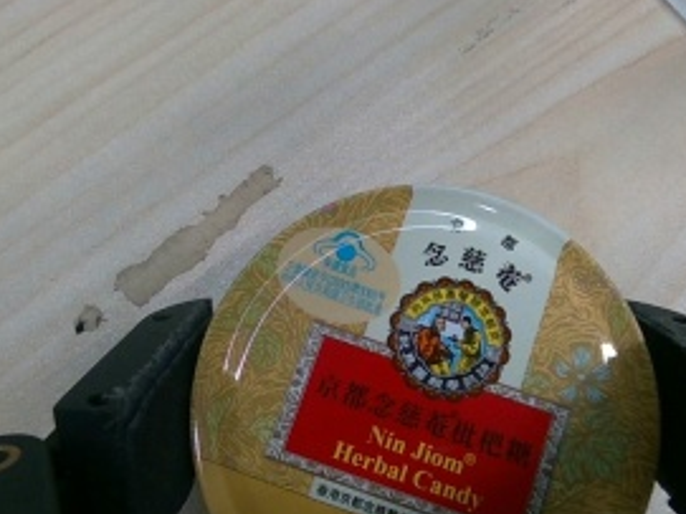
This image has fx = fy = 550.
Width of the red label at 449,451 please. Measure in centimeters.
1.5 cm
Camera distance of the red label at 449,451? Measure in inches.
3.1 in
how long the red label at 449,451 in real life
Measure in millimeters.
36 mm
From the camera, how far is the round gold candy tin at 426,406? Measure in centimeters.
8.1 cm
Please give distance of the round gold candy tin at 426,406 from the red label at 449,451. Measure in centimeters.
0.7 cm
